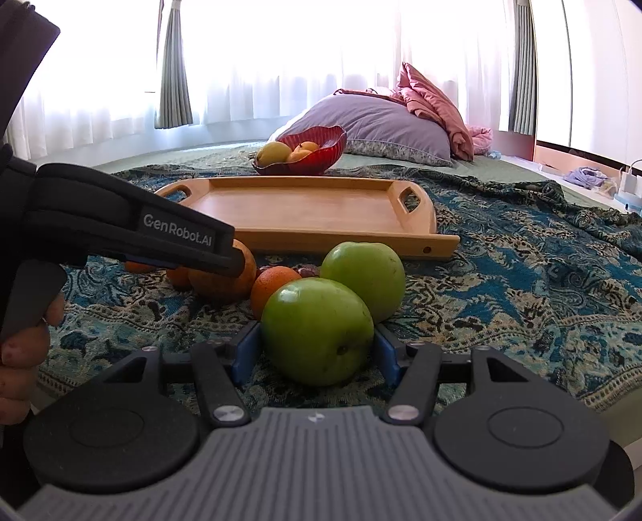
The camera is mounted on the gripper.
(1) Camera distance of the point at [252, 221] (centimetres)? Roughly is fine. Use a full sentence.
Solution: The camera sees the point at [252, 221] at a depth of 35 cm.
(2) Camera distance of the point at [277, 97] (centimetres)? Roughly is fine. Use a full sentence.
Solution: The camera sees the point at [277, 97] at a depth of 163 cm.
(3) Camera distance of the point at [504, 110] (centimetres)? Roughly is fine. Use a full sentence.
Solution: The camera sees the point at [504, 110] at a depth of 141 cm.
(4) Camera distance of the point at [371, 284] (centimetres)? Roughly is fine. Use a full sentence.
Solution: The camera sees the point at [371, 284] at a depth of 17 cm.
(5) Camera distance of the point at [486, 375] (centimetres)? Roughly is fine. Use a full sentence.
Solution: The camera sees the point at [486, 375] at a depth of 7 cm.
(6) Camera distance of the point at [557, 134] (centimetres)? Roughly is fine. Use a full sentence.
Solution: The camera sees the point at [557, 134] at a depth of 107 cm.
